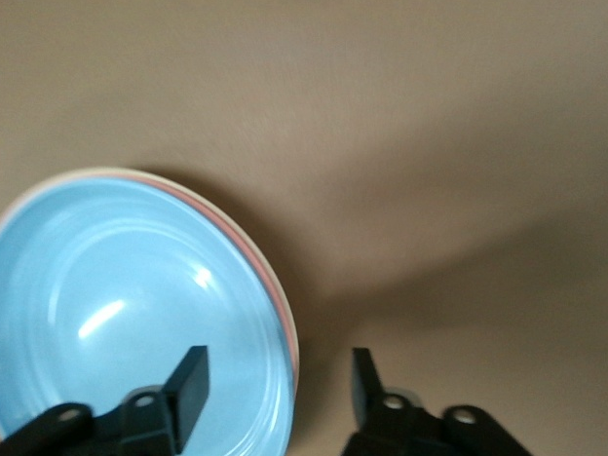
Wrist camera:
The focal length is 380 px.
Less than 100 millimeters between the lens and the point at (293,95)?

no

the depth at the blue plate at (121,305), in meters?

0.221

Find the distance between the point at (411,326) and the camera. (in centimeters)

20.2

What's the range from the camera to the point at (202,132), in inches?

8.0

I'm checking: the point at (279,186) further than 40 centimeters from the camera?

no

